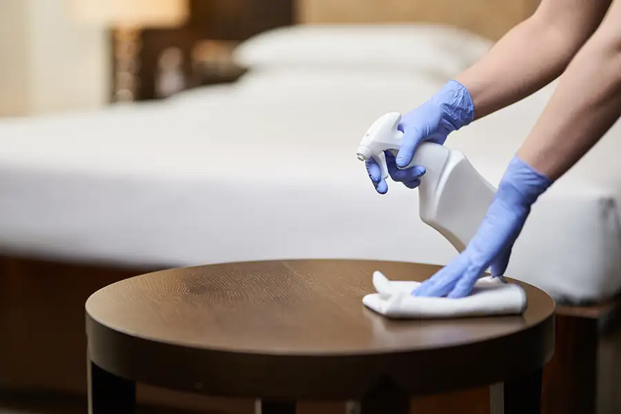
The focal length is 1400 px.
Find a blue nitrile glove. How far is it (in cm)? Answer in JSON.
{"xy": [490, 234], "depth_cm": 173.3}
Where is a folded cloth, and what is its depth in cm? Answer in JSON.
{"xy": [445, 306], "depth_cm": 166.8}
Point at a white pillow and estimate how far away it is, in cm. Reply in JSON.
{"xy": [363, 48], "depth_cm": 398.5}
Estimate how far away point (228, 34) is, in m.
5.177
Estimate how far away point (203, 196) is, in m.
2.566
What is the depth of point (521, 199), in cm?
174.9
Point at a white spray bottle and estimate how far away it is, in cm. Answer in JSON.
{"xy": [438, 184], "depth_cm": 175.5}
